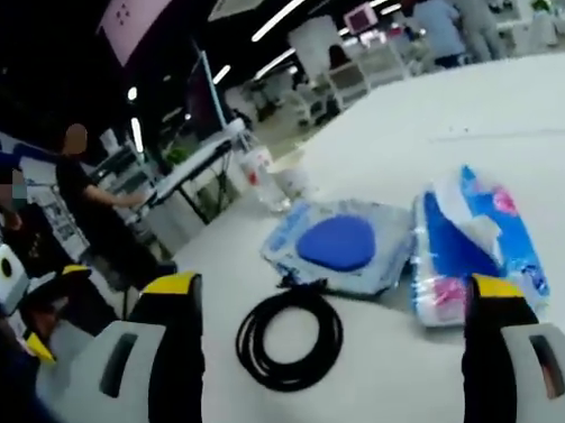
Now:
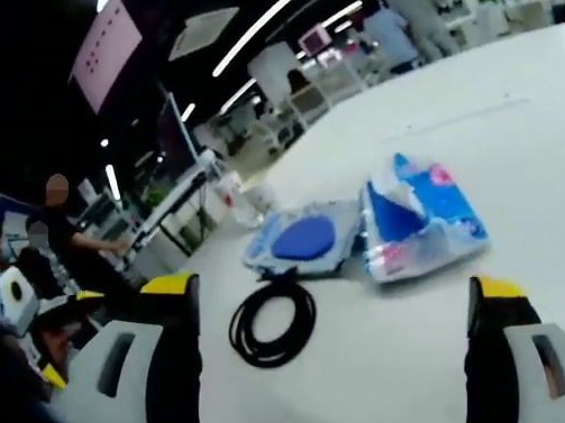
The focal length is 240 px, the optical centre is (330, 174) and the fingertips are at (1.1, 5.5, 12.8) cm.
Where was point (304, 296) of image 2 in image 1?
[331, 316]
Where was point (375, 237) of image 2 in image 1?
[428, 266]
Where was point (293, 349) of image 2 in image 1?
[312, 377]
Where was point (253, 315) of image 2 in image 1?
[266, 324]
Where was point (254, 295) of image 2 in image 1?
[269, 301]
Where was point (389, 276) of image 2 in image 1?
[441, 322]
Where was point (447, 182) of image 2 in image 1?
[511, 211]
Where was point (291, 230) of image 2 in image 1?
[322, 228]
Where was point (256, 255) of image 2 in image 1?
[277, 248]
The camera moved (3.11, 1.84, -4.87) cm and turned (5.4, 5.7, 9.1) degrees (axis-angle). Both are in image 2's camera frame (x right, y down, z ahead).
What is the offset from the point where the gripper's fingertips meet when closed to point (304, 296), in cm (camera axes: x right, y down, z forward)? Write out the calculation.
Match in image 1: (331, 316)
Lens distortion: too large to triangulate
Estimated depth: about 21.9 cm
Right of the camera: about -2.6 cm
Down from the camera: about 12.4 cm
Offset = (right, down, depth) - fingertips = (-2.6, 12.4, 21.9) - (1.1, 5.5, 12.8) = (-3.7, 6.9, 9.1) cm
Would closing now pinch that exact spot? no
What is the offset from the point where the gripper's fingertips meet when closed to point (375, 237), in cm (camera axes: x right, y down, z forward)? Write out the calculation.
Match in image 1: (428, 266)
Lens distortion: too large to triangulate
Estimated depth: about 21.4 cm
Right of the camera: about 4.2 cm
Down from the camera: about 5.8 cm
Offset = (right, down, depth) - fingertips = (4.2, 5.8, 21.4) - (1.1, 5.5, 12.8) = (3.1, 0.3, 8.6) cm
Would closing now pinch that exact spot? no
